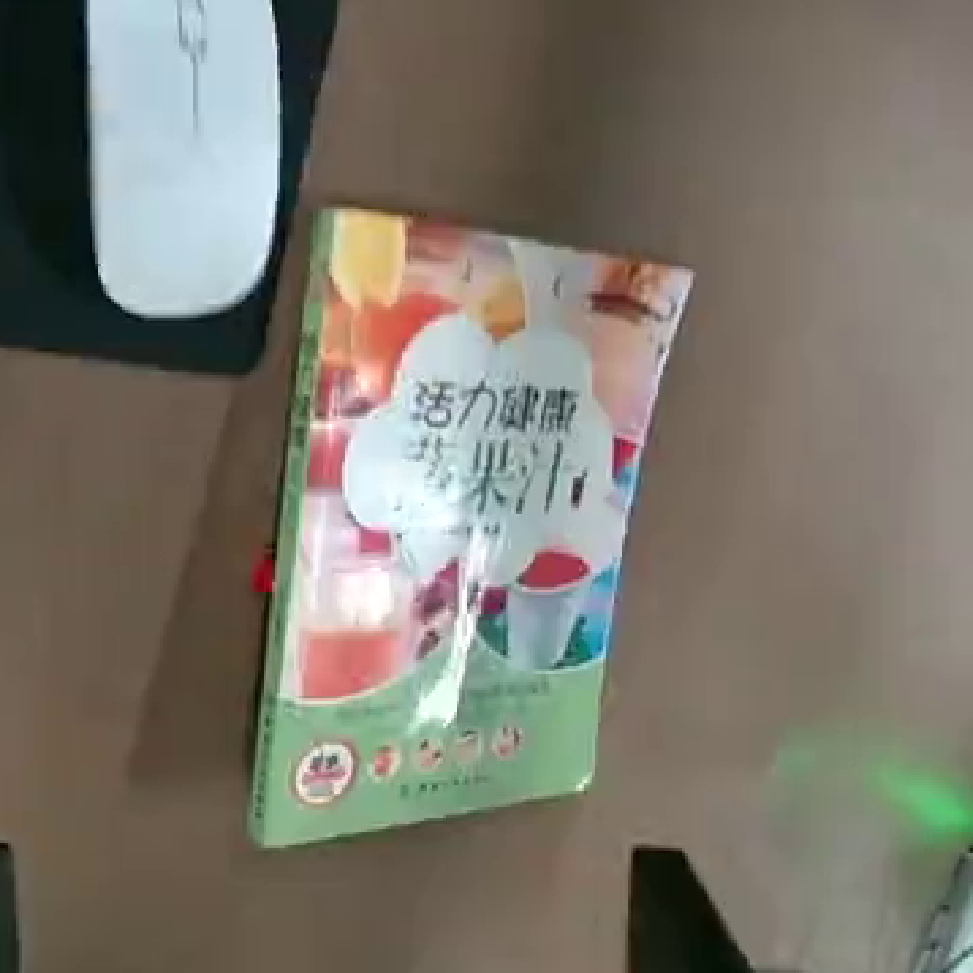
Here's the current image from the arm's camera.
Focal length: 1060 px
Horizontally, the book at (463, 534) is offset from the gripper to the right.
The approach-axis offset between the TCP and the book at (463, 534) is 27.5 centimeters.
